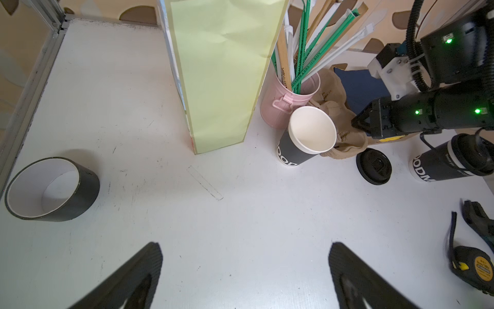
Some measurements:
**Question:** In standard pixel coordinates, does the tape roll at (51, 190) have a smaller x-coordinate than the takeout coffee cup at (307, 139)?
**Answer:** Yes.

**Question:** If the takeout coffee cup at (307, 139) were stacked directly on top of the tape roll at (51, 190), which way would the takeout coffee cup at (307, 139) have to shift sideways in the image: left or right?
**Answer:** Left.

